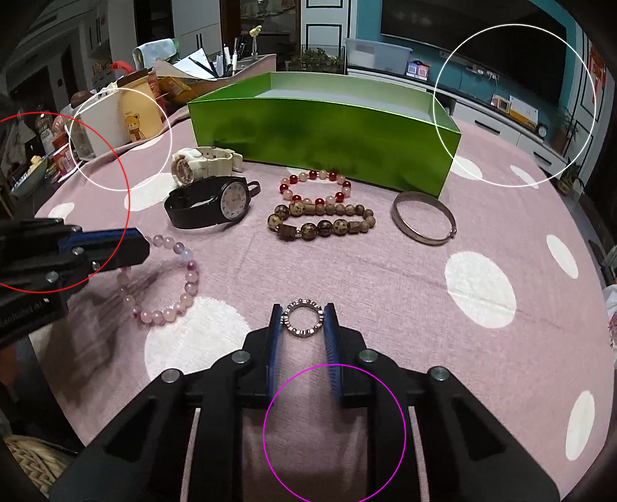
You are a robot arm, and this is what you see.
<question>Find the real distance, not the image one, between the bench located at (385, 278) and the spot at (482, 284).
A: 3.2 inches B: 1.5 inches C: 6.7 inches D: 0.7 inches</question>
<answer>A</answer>
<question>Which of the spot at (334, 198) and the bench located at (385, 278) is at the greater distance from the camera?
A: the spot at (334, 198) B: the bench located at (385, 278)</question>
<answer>A</answer>
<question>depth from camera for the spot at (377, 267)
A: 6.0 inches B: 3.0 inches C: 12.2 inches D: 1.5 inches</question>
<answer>A</answer>
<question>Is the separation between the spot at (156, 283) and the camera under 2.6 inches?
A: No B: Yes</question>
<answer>A</answer>
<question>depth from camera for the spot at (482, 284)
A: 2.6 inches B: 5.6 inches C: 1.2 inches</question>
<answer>B</answer>
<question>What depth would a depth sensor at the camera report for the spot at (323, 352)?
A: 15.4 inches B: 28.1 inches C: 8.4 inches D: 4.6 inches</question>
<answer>D</answer>
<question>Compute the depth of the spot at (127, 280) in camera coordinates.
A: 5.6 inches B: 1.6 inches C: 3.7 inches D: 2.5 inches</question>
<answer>A</answer>
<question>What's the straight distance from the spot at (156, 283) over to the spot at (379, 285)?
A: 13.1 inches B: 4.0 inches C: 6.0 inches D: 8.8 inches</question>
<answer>C</answer>
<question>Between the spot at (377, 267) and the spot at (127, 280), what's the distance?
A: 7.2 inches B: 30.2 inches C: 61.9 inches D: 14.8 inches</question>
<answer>A</answer>
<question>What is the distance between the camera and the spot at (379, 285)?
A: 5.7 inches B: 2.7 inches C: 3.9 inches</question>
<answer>A</answer>
